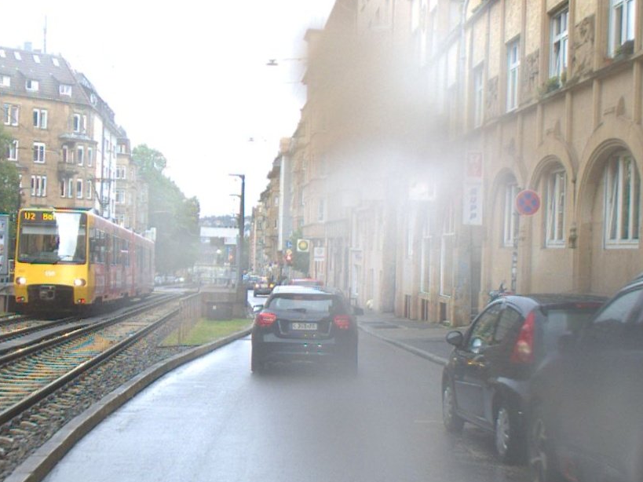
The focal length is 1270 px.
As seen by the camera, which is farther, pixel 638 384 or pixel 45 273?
pixel 45 273

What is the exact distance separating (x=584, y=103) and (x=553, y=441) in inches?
687

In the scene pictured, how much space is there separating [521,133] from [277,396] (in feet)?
51.2

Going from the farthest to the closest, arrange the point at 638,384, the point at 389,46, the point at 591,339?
the point at 389,46 → the point at 591,339 → the point at 638,384

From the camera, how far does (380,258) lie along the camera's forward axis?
196 feet

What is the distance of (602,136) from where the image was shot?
23727 mm

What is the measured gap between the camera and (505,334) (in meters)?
12.1

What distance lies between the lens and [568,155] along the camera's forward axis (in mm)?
26191

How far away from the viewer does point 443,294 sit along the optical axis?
42174 millimetres

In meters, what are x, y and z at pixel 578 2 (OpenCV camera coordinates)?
(5.22, -4.63, 26.25)

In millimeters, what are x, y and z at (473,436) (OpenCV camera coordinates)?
(1562, 1926, 13139)

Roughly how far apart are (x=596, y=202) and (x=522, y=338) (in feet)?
47.0

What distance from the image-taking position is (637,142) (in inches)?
851

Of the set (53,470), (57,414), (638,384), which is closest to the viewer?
(638,384)

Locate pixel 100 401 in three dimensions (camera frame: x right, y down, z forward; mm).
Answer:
(-2694, 1863, 15314)

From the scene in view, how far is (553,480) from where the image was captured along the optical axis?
29.6 ft

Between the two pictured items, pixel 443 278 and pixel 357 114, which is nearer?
pixel 443 278

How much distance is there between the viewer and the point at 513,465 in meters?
11.0

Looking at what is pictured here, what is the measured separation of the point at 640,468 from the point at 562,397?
199cm

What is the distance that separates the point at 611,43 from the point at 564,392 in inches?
648

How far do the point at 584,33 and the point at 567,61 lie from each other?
2.34m

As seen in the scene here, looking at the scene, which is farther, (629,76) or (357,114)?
(357,114)

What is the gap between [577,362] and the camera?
28.5 feet
